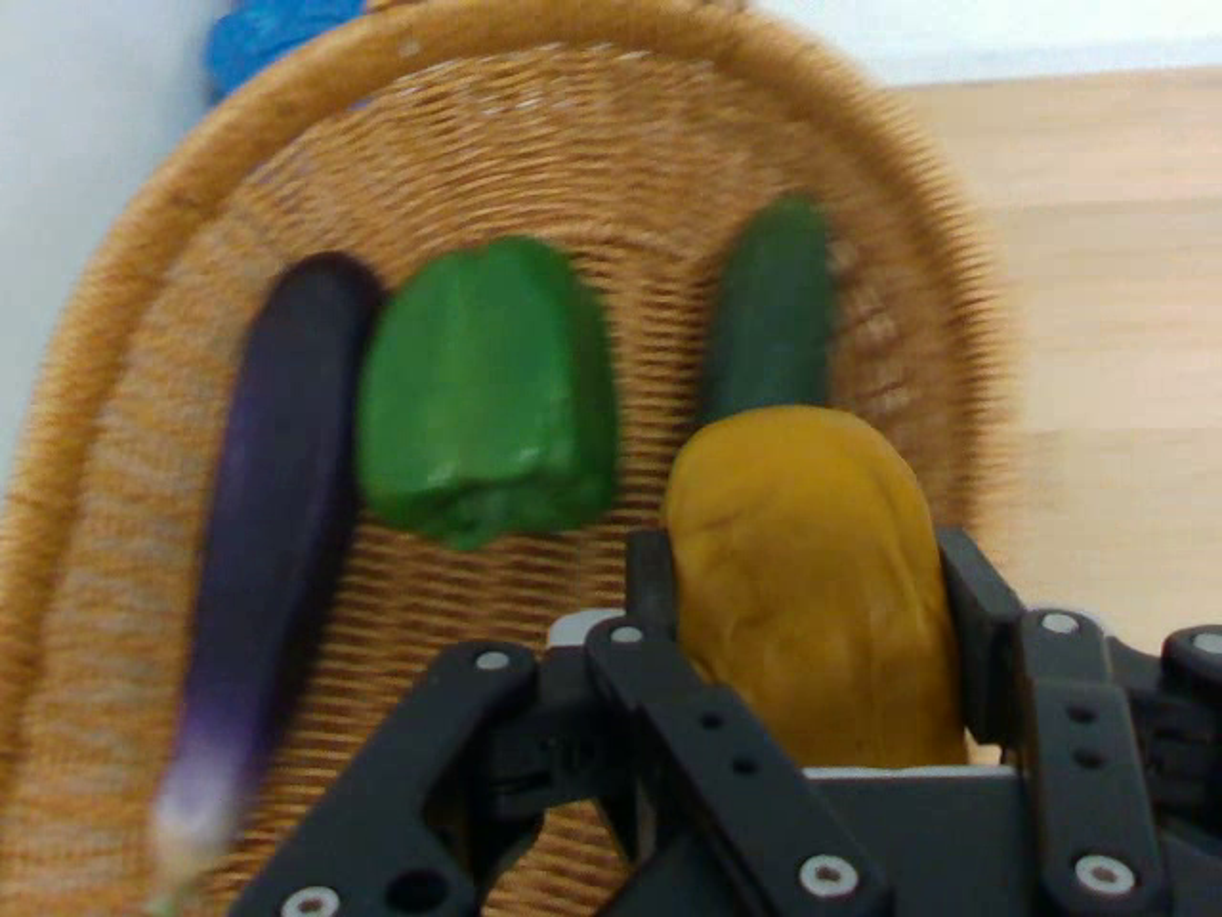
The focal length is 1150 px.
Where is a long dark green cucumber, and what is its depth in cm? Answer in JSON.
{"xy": [772, 304], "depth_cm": 31.4}
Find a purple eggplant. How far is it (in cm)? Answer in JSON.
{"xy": [275, 535], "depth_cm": 32.4}
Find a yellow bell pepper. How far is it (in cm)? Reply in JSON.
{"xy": [820, 583], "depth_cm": 17.0}
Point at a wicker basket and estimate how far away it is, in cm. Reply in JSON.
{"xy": [155, 249], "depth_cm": 33.7}
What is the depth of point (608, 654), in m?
0.142
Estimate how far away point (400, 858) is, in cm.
10.3
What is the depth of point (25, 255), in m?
0.374
